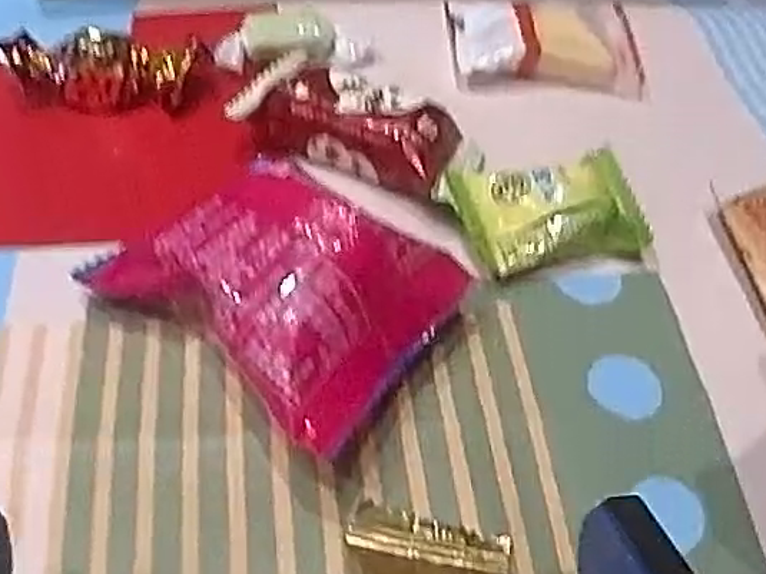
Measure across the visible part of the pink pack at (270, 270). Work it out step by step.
Real size ≈ 5.2 cm
Endpoints: (194, 212), (406, 375)
Apparent size = √((406 − 194)² + (375 − 212)²) = 267 px
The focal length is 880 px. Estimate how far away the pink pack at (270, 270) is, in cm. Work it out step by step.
Distance from the camera = focal length × real size / apparent size = 880 × 5.2 / 267 = 17.1 cm
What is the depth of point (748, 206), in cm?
19.9
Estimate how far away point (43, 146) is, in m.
0.233
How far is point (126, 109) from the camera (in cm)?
24.3
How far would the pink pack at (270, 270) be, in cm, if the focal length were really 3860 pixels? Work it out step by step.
Distance from the camera = focal length × real size / apparent size = 3860 × 5.2 / 267 = 75.2 cm
